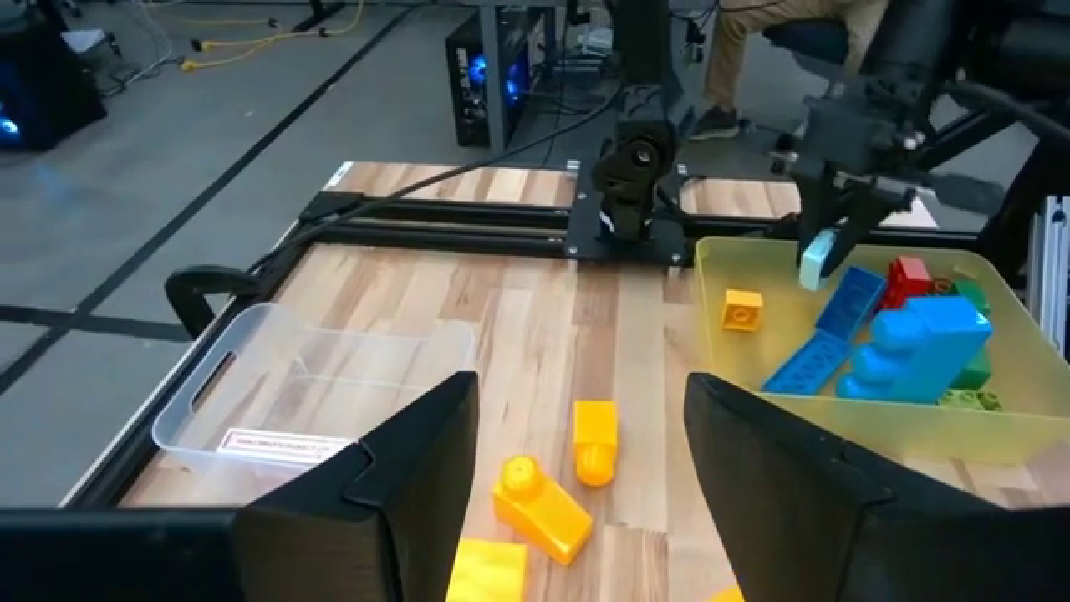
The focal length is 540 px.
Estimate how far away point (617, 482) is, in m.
0.40
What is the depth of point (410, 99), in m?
2.90
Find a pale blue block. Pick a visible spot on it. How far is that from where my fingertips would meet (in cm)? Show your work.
Where the fingertips would meet: at (588, 400), depth ≈ 11.0 cm
Pale blue block: at (815, 253), depth ≈ 43.2 cm
Ahead = object depth - fingertip depth = 43.2 - 11.0 = 32.2 cm
Right of the fingertips ≈ 21.2 cm
Down from the fingertips ≈ -6.1 cm
Straight-line distance = √(ahead² + right² + down²) = √(32.2² + 21.2² + (-6.1)²) = 39.0 cm
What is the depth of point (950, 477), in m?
0.39
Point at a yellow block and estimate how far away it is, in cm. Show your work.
Location: (537, 507)
Edge pixels: (500, 477), (586, 540)
Apparent span = √((586 - 500)² + (540 - 477)²) = 107 px
Real span ≈ 7.0 cm
Distance from the camera = focal length × real span / apparent span = 540 × 7.0 / 107 = 35.3 cm
